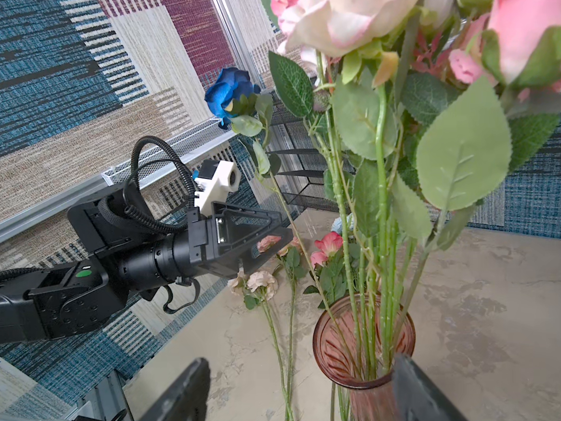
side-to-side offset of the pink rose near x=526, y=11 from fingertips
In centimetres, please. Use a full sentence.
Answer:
The lateral offset of the pink rose near x=526, y=11 from the gripper fingertips is 9.4 centimetres right.
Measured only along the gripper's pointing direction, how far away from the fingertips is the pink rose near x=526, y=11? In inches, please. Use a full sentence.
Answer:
The along-axis distance from the fingertips to the pink rose near x=526, y=11 works out to 3.0 inches.
